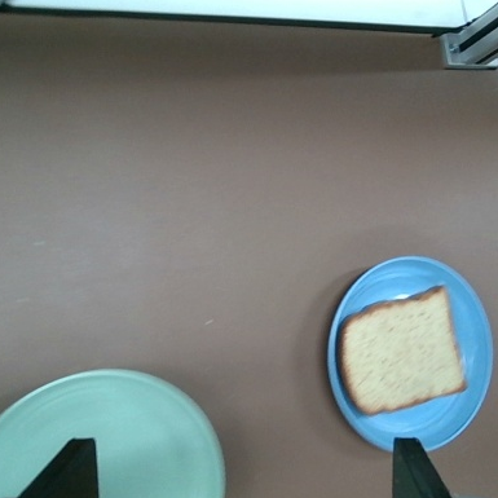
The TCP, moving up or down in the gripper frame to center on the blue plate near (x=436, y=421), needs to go 142 millimeters down.
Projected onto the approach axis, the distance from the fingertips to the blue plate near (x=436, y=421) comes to 357 millimeters.
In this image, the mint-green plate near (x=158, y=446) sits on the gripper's left.
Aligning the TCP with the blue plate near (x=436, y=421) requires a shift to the right.
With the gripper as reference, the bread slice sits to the right.
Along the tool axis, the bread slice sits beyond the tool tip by 342 millimeters.
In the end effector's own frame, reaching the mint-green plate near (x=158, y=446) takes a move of 93 millimeters left, 122 millimeters down and 255 millimeters forward.
